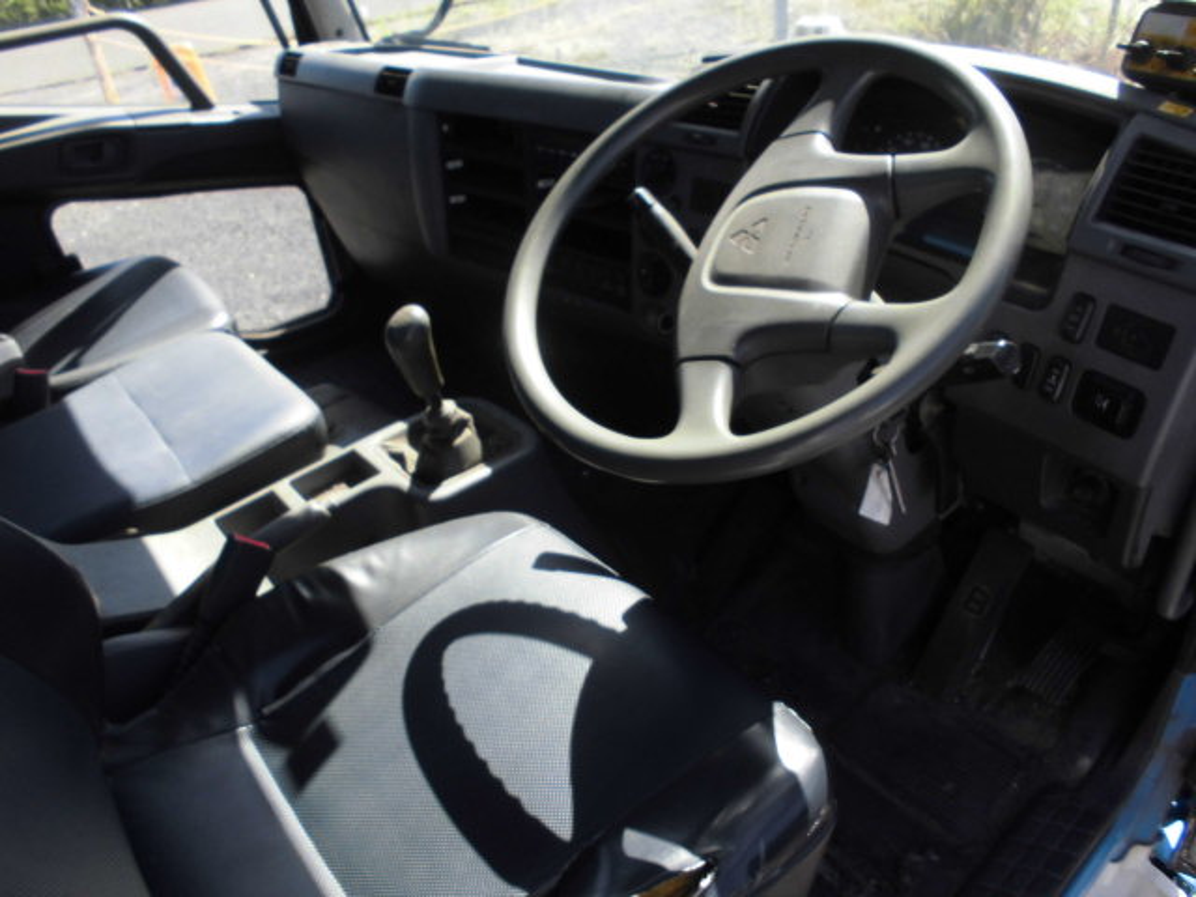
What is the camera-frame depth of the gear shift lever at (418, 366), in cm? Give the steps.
Edge pixels: (414, 304), (451, 478)
Physical size parallel to the image plane ≈ 20.0 cm
Apparent size = √((451 - 414)² + (478 - 304)²) = 178 px
Focal length ≈ 900 px
Distance from the camera = focal length × physical size / apparent size = 900 × 20.0 / 178 = 101.1 cm
